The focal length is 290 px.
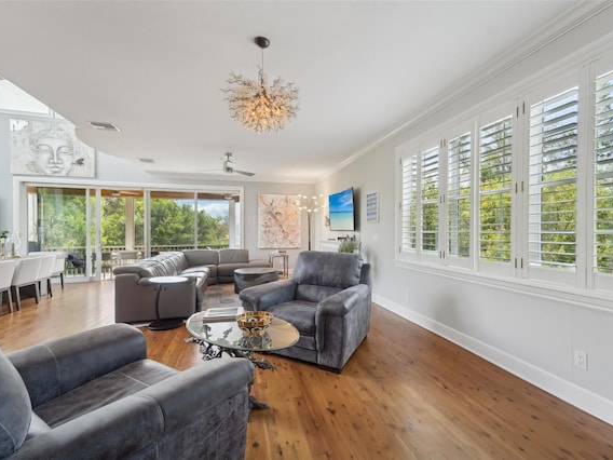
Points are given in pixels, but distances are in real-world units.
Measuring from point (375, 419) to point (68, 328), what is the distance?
3873mm

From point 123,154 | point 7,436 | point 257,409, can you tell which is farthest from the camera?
point 123,154

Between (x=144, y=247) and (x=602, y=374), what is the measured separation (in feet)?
26.4

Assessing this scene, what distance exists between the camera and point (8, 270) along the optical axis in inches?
168

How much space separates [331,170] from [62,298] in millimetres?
5824

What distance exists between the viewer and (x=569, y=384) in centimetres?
199

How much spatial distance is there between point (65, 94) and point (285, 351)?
357 cm

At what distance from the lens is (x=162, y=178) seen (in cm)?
735

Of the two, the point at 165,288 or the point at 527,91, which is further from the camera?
the point at 165,288

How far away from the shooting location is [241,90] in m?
2.37

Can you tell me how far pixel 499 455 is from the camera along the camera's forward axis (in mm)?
1554

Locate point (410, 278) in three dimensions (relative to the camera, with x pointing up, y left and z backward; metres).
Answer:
(-0.64, -1.40, -3.80)

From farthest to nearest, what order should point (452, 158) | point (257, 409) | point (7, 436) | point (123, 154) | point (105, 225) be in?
point (105, 225)
point (123, 154)
point (452, 158)
point (257, 409)
point (7, 436)

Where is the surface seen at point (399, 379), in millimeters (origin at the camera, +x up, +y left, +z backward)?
(-1228, -771, -2339)

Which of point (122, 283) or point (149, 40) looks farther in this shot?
point (122, 283)

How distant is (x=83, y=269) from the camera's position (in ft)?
22.6

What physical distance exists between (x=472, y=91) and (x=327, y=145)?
2448 millimetres

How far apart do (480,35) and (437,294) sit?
2513 millimetres

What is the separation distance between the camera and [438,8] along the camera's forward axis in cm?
187

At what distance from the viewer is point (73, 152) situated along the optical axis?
22.0ft

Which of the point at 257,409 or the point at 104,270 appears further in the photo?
the point at 104,270

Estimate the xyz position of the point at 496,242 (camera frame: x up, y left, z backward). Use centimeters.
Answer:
(-11, -173, -256)

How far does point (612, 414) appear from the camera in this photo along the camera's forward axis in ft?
5.77
